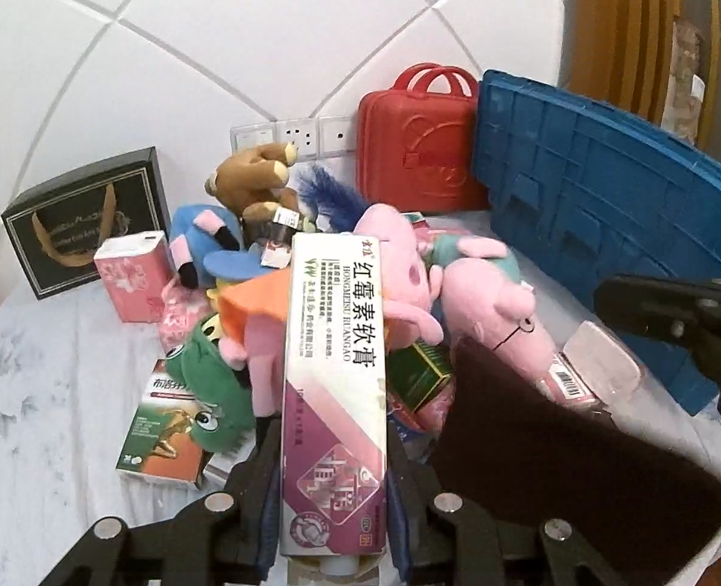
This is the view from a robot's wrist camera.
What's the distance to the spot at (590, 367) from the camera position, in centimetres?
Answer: 32.4 centimetres
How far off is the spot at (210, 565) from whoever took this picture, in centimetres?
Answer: 5.2 centimetres
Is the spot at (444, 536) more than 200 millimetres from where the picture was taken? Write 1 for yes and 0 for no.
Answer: 0
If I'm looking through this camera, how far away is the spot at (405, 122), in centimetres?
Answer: 56.8 centimetres
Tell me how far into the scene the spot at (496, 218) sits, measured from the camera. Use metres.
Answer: 0.639 metres
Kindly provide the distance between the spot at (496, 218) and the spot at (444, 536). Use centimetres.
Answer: 64.4 centimetres
